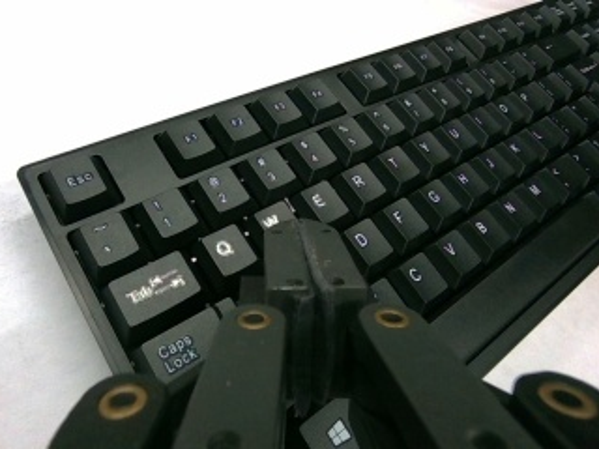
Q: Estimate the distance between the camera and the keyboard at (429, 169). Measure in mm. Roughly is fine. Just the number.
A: 163
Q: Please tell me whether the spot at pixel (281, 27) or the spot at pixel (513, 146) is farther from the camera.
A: spot at pixel (281, 27)
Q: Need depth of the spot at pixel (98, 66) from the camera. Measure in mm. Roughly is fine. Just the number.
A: 166
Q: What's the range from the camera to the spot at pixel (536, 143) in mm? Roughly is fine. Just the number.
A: 190
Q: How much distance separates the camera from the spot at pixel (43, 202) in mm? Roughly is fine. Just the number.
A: 112
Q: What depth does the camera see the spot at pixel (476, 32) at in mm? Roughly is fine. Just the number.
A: 220
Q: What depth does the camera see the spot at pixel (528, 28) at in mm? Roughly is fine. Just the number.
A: 237
